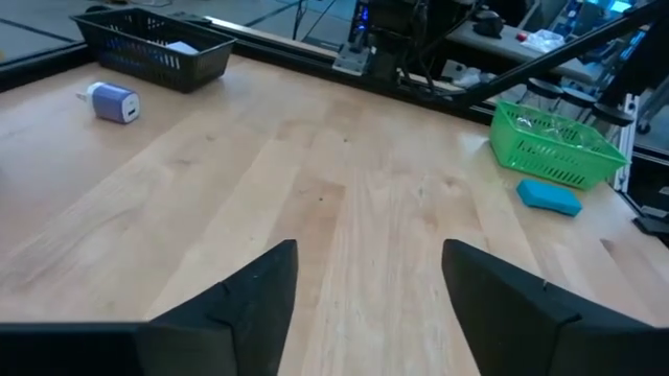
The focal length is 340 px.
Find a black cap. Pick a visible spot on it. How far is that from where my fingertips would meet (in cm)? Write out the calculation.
Where the fingertips would meet: pixel (368, 251), depth ≈ 11.0 cm
Black cap: pixel (539, 87), depth ≈ 43.9 cm
Forward = object depth - fingertip depth = 43.9 - 11.0 = 32.9 cm
Right of the fingertips ≈ 25.5 cm
Down from the fingertips ≈ -15.6 cm
Total distance = sqrt(forward^2 + right^2 + down^2) = sqrt(32.9^2 + 25.5^2 + (-15.6)^2) = 44.5 cm
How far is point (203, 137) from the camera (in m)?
0.339
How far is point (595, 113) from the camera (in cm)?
43.7
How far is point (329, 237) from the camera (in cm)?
26.9
